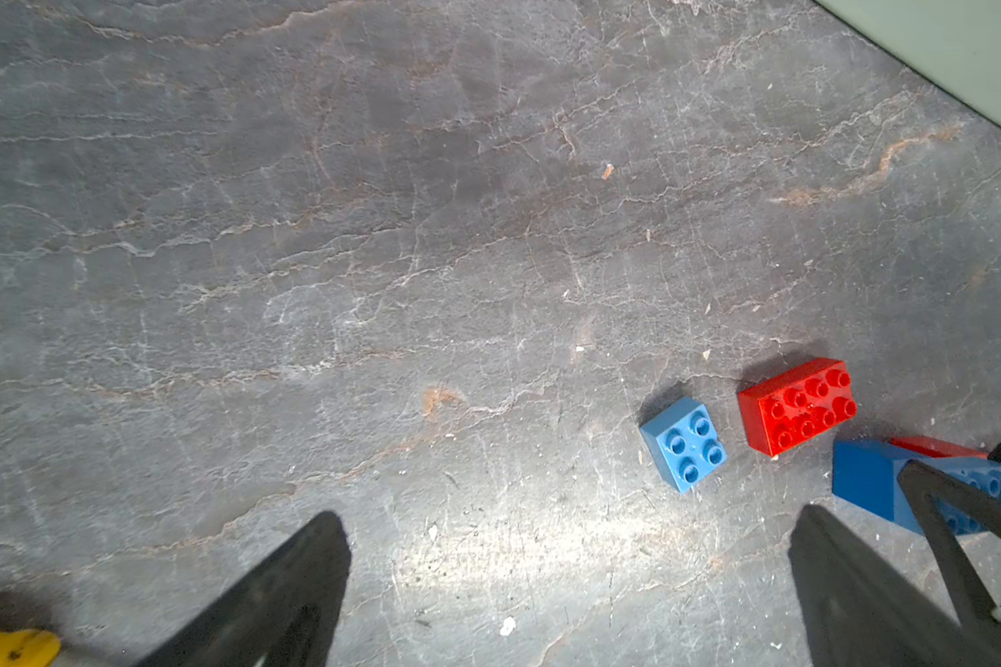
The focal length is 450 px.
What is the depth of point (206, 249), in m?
0.184
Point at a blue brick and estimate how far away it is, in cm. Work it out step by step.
Location: (687, 450)
Edge pixels: (655, 464), (714, 425)
Size in pixels = sqrt((714 - 655)^2 + (464 - 425)^2) = 71 px
True size: about 3.6 cm
Depth = focal length * true size / size in pixels = 450 * 3.6 / 71 = 22.8 cm
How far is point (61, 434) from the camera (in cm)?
16.9
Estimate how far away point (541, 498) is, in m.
0.223
